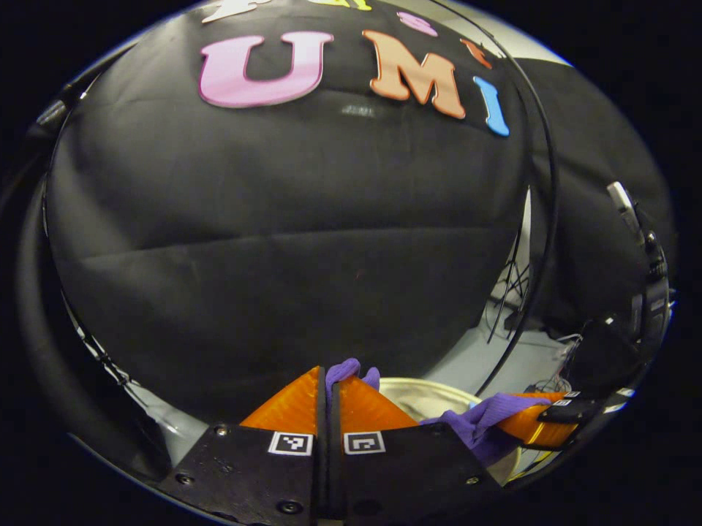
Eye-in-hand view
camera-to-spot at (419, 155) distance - 0.478 m
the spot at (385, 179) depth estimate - 0.468 m
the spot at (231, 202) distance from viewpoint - 0.362 m
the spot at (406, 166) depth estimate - 0.476 m
